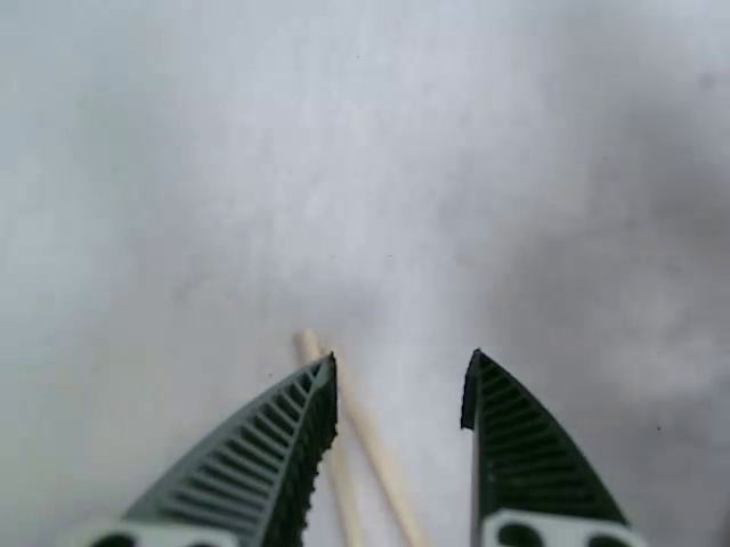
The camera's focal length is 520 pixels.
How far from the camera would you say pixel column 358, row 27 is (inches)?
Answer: 6.6 in
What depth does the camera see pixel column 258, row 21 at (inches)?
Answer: 6.8 in
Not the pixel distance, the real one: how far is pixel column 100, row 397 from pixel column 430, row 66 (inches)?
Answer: 5.8 in
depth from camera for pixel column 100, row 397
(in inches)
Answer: 6.5 in
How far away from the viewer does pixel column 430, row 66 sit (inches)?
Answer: 6.5 in
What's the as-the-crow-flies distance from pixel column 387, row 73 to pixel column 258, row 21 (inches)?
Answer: 1.9 in
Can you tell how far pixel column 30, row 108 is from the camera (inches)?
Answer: 6.9 in
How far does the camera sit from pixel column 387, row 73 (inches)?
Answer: 6.5 in
